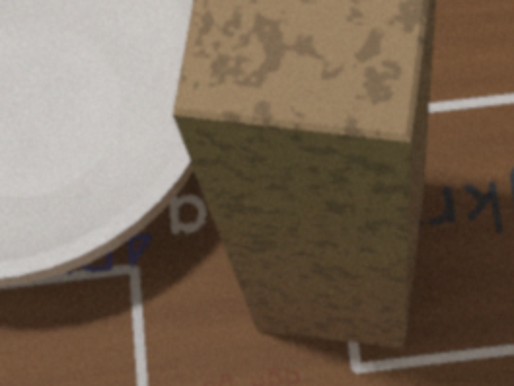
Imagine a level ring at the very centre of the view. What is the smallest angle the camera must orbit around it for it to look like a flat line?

70°

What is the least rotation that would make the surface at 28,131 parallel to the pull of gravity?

90°

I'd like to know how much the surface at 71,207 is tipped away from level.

29°

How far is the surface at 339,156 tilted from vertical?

0°

